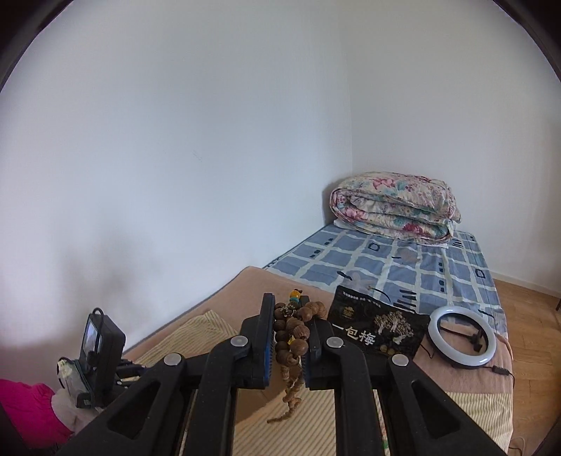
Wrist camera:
**Estimate depth: the spot at (311, 120).**
roughly 95.5 cm

**Which is closest to the camera between the spot at (350, 348) and the spot at (436, 175)?**
the spot at (350, 348)

**Does the gap between the lens and the spot at (436, 335) exceed 20 cm?**
yep

**The spot at (183, 114) — depth?**
roughly 46.2 cm

**I want to know how far the spot at (171, 99) is from the spot at (311, 120).**
roughly 73.2 cm

**Could you tell me how far apart the spot at (350, 348) and the spot at (135, 187) really are?**
roughly 54.7 cm

**what depth is the spot at (135, 187) at**
roughly 42.4 cm

